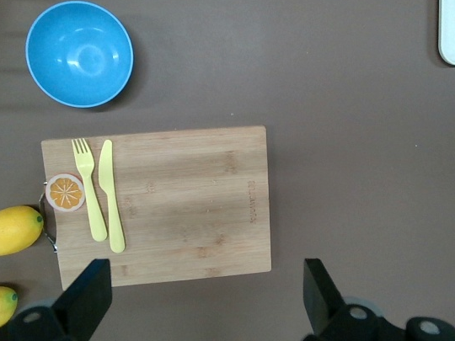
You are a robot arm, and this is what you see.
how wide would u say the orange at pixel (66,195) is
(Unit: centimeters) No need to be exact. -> 5 centimeters
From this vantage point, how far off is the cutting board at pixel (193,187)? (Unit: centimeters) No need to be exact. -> 50 centimeters
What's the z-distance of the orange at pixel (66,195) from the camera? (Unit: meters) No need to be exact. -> 0.48 meters
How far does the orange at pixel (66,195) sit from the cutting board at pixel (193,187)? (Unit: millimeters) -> 186 millimeters
